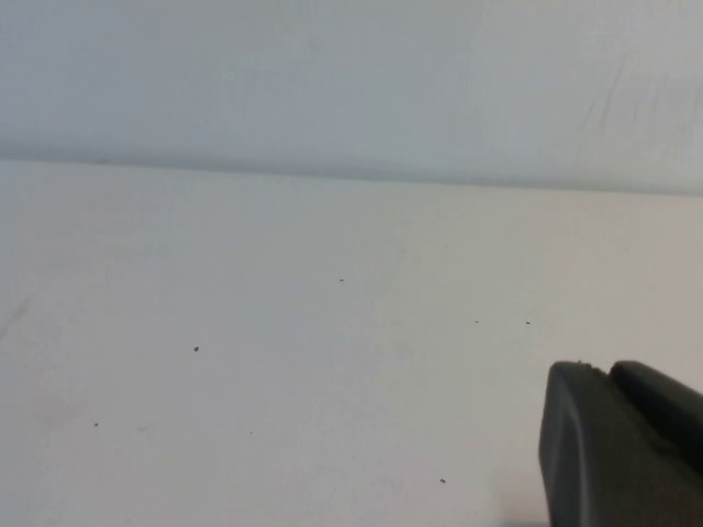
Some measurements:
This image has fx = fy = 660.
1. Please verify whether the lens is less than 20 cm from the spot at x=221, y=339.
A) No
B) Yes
A)
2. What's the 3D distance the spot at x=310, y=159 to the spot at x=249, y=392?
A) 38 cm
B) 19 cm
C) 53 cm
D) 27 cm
A)
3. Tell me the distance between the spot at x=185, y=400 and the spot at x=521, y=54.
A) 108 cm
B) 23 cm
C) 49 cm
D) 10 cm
C)
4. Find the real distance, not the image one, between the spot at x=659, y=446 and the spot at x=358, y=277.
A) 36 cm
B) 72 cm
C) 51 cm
C)
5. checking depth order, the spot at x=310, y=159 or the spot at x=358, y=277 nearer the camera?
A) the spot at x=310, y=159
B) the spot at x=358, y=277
B)
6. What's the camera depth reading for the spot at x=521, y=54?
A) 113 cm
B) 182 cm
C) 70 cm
C)
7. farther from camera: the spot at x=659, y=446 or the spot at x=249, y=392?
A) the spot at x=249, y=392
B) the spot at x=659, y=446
A)
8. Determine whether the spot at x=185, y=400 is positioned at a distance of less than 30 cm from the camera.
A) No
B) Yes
A)
